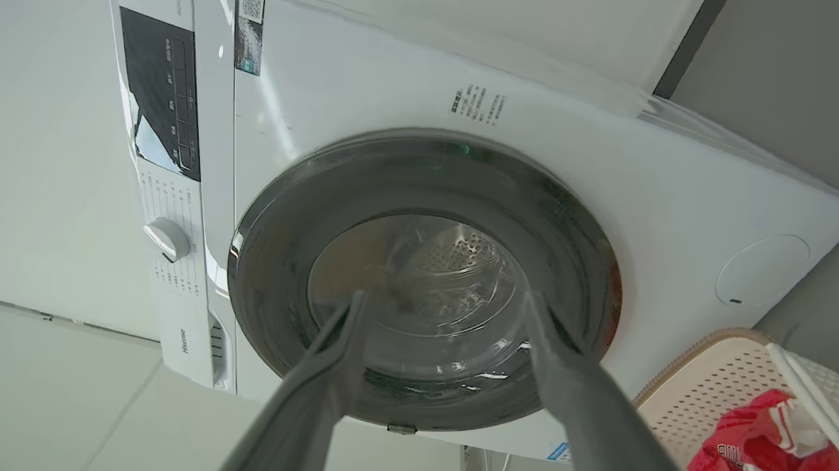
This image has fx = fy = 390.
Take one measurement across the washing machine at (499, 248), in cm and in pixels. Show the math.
Physical size ≈ 82.8 cm
Endpoints: (133, 174), (773, 304)
Size in the image = √((773 - 133)² + (304 - 174)²) = 653 px
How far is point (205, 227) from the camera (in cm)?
48.3
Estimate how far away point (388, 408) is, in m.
0.638
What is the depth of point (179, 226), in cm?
49.0
